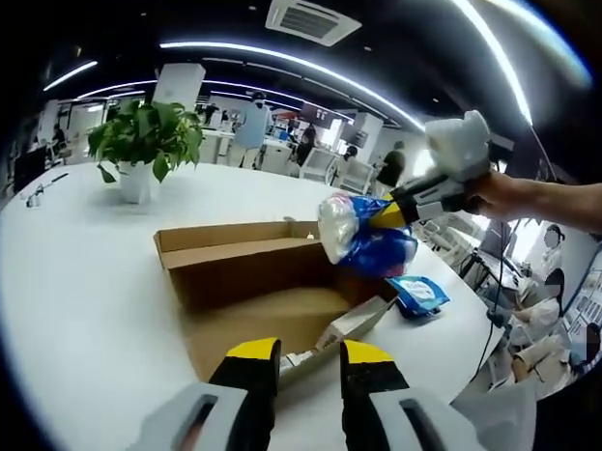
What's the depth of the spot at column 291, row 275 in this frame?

336 mm

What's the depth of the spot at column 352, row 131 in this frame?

3261 mm

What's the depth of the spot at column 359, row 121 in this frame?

5079 mm

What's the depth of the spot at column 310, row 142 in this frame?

2662 mm

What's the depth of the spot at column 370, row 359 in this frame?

72 mm

